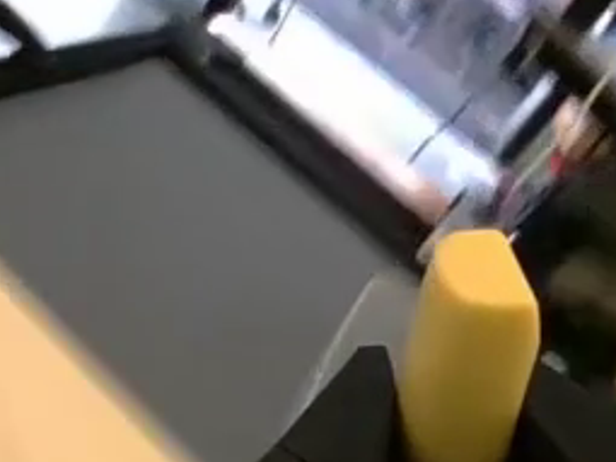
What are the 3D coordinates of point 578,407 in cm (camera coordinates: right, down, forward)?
(2.9, 1.9, 8.3)

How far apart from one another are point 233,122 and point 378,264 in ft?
0.568

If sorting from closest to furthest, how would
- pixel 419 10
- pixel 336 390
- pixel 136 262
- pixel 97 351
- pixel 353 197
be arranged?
pixel 336 390, pixel 97 351, pixel 136 262, pixel 353 197, pixel 419 10

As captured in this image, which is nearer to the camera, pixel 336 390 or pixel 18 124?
pixel 336 390

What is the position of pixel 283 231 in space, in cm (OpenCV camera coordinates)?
(-1.7, 0.0, 59.7)

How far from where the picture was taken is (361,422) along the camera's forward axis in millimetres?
80

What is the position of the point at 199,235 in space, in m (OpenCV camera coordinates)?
(-0.072, 0.004, 0.537)

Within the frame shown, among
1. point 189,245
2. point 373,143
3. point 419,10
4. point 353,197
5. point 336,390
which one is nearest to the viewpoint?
point 336,390

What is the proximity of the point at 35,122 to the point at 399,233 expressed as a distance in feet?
0.985

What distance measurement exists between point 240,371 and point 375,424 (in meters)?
0.394

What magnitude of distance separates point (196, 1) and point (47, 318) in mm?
2687

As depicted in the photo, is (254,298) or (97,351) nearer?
(97,351)

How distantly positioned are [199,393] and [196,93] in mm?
317

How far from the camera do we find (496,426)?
83 millimetres

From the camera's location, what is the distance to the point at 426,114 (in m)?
3.331

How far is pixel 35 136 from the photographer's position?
51.7 centimetres

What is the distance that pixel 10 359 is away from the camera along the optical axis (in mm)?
313

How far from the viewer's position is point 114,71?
0.626 m

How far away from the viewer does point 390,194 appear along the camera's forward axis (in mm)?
710

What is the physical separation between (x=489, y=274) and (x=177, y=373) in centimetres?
37.4

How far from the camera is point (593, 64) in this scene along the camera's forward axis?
39.23 inches

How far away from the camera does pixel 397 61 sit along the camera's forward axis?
3.383m
